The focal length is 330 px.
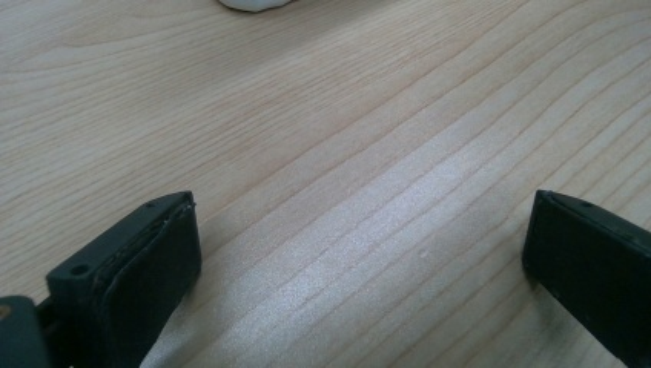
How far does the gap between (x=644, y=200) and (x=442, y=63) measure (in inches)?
3.20

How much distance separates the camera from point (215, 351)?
8.8cm

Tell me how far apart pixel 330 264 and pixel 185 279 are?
40 millimetres

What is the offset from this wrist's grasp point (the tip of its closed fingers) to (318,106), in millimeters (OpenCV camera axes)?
(-13, -35, 10)

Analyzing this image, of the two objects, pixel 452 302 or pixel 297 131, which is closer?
pixel 452 302

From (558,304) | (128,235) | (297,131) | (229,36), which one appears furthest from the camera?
(229,36)

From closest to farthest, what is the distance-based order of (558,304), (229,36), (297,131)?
(558,304) → (297,131) → (229,36)

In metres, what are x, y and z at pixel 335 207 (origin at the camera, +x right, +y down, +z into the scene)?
(0.004, 0.008, 0.106)

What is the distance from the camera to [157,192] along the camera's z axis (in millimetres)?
108

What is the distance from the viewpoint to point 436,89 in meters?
0.127

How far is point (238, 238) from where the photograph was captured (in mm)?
101

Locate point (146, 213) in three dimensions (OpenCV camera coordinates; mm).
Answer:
(-37, 6, 70)

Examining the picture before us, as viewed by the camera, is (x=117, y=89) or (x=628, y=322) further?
(x=117, y=89)

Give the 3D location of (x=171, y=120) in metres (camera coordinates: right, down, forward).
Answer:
(-0.055, -0.023, 0.120)

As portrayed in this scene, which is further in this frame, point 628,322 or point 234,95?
point 234,95

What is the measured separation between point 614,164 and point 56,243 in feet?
0.598

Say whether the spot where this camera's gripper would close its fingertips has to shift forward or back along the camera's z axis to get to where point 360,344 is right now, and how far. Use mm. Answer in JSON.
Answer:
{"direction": "back", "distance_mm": 24}

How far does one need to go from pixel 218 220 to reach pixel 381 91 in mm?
75

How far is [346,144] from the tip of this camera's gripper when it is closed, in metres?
0.020

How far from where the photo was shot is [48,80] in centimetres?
12.8

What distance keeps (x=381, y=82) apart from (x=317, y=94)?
0.084 ft

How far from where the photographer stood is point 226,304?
0.093 metres

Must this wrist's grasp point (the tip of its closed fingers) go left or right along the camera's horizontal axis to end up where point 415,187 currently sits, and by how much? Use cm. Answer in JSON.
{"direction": "right", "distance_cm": 1.9}

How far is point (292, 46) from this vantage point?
0.136 m

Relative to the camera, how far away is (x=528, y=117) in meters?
0.121

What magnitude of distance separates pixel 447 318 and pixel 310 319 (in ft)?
0.124

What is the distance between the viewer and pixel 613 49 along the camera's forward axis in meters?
0.136
